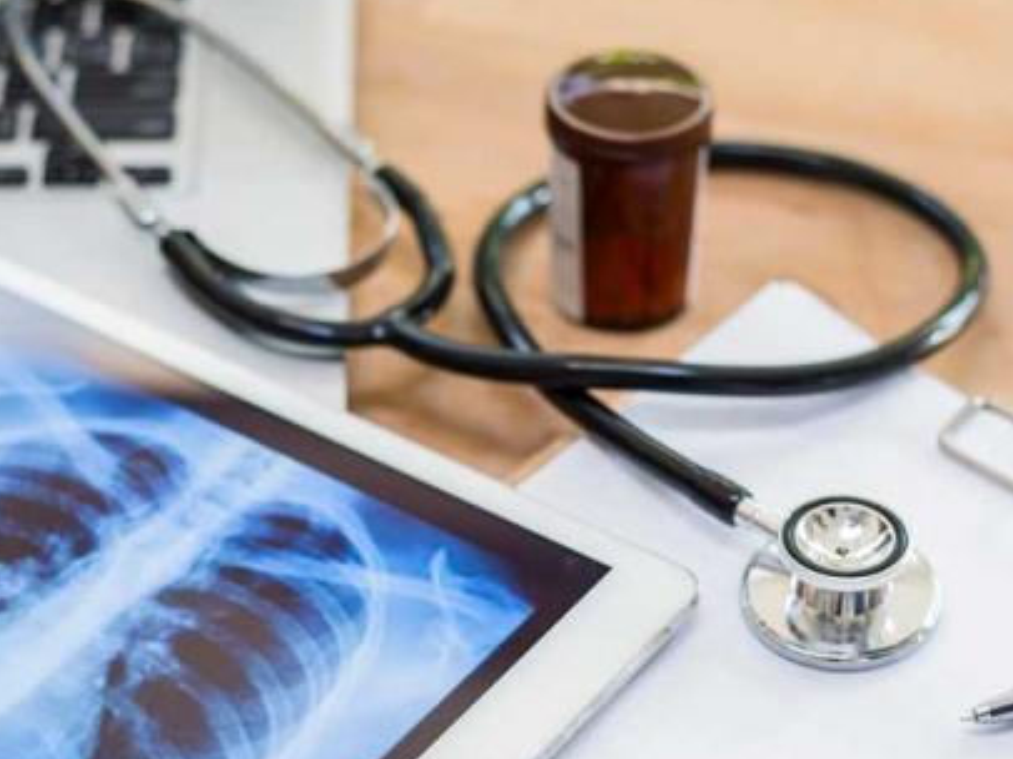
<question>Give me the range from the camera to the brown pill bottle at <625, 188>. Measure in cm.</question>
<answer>95.0 cm.</answer>
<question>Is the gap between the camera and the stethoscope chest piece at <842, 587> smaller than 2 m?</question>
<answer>Yes.</answer>
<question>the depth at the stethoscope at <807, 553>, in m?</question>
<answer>0.866 m.</answer>
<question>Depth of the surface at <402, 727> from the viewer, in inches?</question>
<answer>33.0 in.</answer>
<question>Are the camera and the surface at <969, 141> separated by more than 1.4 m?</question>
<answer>No.</answer>
